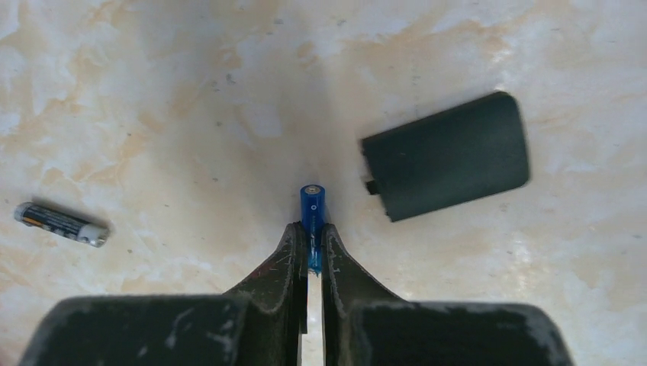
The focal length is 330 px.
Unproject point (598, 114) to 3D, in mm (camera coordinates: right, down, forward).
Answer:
(98, -25, 116)

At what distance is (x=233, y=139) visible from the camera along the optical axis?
0.452 feet

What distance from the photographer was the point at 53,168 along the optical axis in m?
0.156

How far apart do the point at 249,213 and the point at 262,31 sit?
0.078m

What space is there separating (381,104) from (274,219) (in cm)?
7.0

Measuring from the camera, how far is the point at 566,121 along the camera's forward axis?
119 millimetres

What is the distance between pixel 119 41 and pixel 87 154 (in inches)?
2.23

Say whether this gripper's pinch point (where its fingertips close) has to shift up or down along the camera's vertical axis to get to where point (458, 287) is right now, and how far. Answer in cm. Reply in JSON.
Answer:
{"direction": "down", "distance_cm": 2.9}

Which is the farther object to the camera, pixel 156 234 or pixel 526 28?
pixel 156 234

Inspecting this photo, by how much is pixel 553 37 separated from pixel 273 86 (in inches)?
3.84

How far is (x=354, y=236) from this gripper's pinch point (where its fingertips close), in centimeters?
1.9

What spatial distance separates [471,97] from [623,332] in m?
0.143

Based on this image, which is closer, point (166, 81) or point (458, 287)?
point (166, 81)

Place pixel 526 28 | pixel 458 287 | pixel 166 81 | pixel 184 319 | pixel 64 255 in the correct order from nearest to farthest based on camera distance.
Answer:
pixel 184 319
pixel 526 28
pixel 166 81
pixel 458 287
pixel 64 255

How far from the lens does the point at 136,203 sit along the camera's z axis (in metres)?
0.159

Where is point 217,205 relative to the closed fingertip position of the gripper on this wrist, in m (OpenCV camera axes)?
(-0.045, -0.011, 0.005)

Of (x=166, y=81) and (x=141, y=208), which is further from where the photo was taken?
(x=141, y=208)

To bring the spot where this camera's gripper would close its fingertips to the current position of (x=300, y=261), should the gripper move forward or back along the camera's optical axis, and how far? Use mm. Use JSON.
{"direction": "back", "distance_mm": 47}

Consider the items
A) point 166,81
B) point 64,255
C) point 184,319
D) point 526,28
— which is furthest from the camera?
point 64,255

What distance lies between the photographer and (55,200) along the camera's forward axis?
164 millimetres

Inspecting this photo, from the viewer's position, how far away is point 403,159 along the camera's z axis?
0.413 feet

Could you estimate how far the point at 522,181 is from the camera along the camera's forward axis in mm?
125

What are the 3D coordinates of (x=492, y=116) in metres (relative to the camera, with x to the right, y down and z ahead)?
(0.060, -0.025, 0.117)

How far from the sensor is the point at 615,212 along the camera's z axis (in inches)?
5.17

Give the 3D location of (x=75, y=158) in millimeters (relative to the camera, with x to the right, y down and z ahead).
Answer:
(-115, -12, 152)

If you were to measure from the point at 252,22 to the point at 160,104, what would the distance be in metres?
0.052

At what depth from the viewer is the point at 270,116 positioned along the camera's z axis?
0.432 feet
